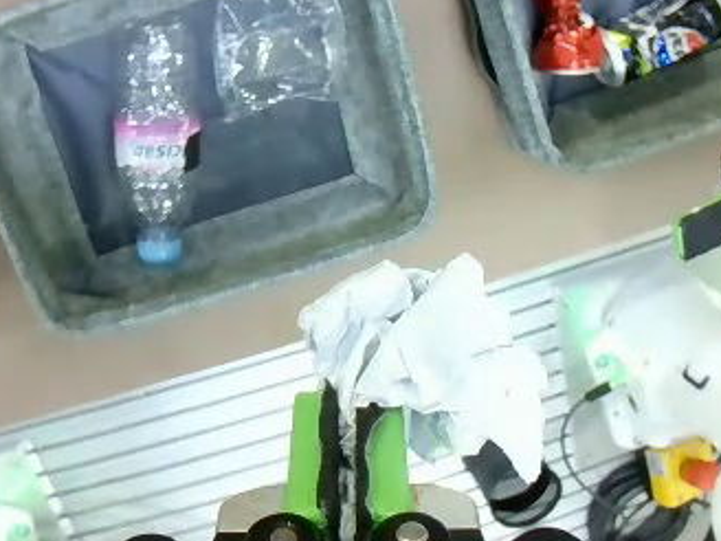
Taking depth into account, what's the distance between point (401,372) and point (53,502)?

77.0 cm

In the actual world, point (148,40) is how far from point (216,95)?

7.9 cm

Nearer to camera: point (12,115), or point (390,337)?

point (390,337)

How far is point (390,337) located from point (12,115)?

46.5 cm

the depth at point (216,95)?

56.0 cm

Which sits in front relative to the camera, point (634,377) or point (148,40)?

point (148,40)

